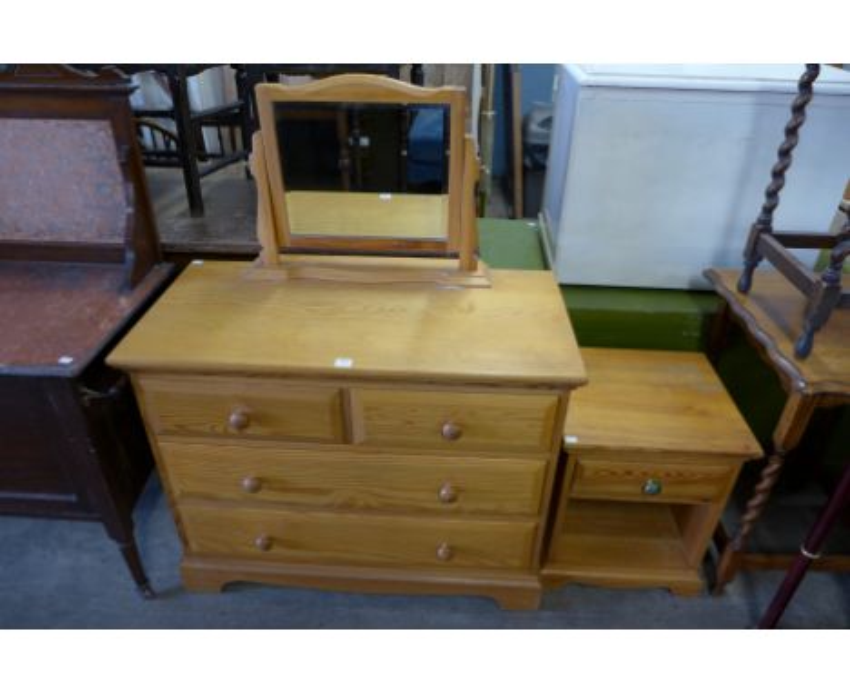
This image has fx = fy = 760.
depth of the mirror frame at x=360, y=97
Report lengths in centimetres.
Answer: 169.3cm.
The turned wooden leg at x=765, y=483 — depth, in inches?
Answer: 74.5in.
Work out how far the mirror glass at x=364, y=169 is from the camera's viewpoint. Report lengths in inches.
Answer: 71.8in.
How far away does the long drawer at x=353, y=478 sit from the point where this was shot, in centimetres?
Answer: 181.6cm.
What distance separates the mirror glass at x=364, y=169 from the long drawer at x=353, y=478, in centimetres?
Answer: 74.3cm.
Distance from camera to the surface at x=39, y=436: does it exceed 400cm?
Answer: No.
